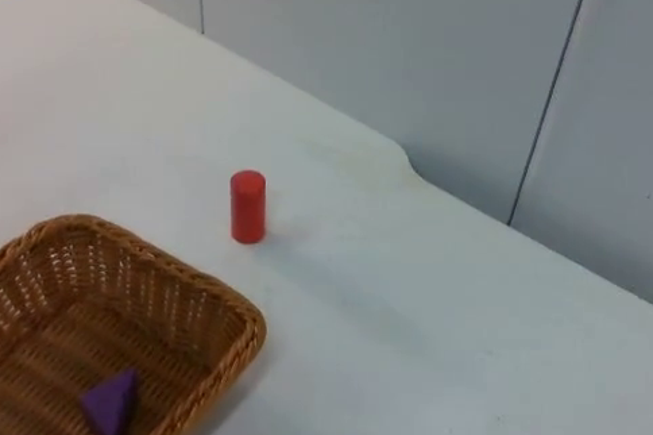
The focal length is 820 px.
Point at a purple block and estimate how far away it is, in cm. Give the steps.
Position in the image: (111, 401)
Edge pixels: (81, 399), (131, 415)
Apparent size = sqrt((131 - 81)^2 + (415 - 399)^2) = 52 px
True size ≈ 3.3 cm
Depth = focal length * true size / apparent size = 820 * 3.3 / 52 = 52.0 cm
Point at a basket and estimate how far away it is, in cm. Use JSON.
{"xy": [78, 303], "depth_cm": 64.1}
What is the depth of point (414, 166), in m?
0.854
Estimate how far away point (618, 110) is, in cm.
68.1
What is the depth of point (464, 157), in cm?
80.7
